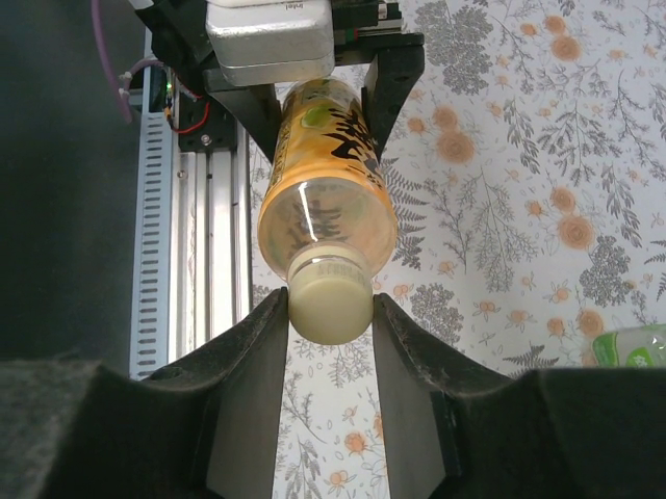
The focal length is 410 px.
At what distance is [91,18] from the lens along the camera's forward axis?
554mm

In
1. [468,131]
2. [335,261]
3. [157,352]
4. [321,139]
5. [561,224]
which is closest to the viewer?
[335,261]

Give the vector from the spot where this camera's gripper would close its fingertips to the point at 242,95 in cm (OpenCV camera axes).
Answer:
(-4.4, -9.5, 5.3)

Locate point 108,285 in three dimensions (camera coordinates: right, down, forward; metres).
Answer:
(-0.254, 0.042, 0.456)

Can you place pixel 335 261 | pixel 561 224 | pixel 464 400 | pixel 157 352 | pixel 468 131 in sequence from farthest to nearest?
pixel 468 131 > pixel 561 224 > pixel 157 352 > pixel 335 261 > pixel 464 400

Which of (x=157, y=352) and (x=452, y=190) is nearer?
(x=157, y=352)

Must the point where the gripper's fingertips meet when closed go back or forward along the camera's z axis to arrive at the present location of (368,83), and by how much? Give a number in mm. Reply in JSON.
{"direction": "forward", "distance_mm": 81}

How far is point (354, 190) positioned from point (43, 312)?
17.51 inches

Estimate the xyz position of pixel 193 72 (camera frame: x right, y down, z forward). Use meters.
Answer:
(-0.156, -0.194, 0.448)

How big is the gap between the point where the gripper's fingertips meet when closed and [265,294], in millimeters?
317

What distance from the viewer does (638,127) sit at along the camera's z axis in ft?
1.695

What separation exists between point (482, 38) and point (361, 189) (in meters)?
0.505

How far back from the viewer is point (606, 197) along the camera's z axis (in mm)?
490

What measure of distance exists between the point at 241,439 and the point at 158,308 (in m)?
0.416

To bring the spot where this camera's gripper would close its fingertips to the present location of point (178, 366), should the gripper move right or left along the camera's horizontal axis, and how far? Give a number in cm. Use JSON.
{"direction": "left", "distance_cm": 2.9}

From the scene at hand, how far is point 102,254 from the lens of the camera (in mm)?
465

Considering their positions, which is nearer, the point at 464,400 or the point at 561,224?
the point at 464,400

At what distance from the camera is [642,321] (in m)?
0.451

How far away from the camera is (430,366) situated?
8.1 cm

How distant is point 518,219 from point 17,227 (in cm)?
58.8

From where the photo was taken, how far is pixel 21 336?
0.439 meters

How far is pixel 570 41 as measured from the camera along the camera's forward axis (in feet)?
1.811

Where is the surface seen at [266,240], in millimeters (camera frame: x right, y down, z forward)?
(-29, -3, 172)

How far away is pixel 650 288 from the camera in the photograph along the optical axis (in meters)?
0.461

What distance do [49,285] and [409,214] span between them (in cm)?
41.7

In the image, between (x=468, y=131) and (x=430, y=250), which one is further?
(x=468, y=131)

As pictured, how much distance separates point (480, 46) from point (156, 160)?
449mm
